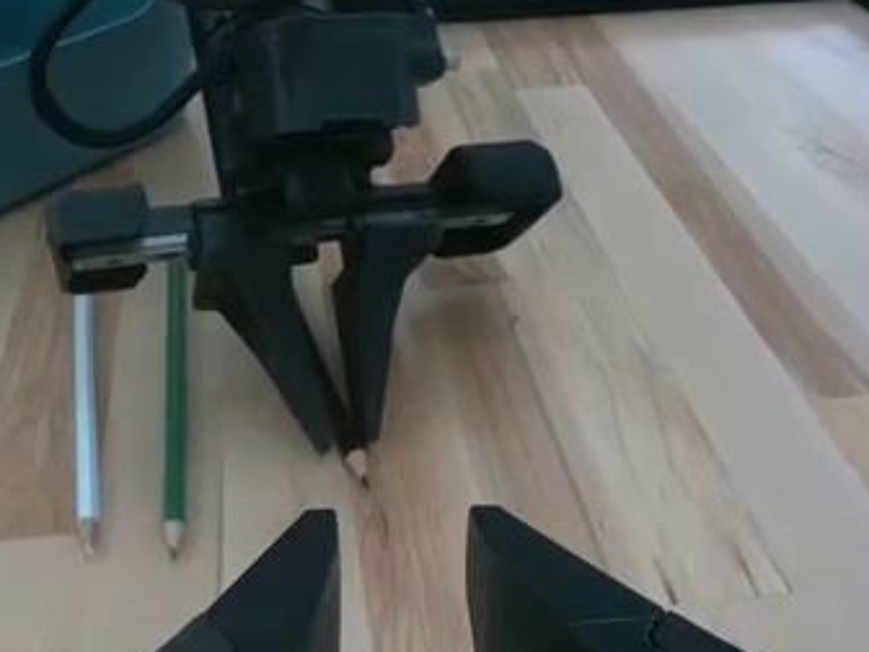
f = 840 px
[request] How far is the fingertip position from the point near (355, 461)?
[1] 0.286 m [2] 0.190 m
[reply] 2
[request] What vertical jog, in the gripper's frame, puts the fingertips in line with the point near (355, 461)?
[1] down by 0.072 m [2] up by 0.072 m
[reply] 1
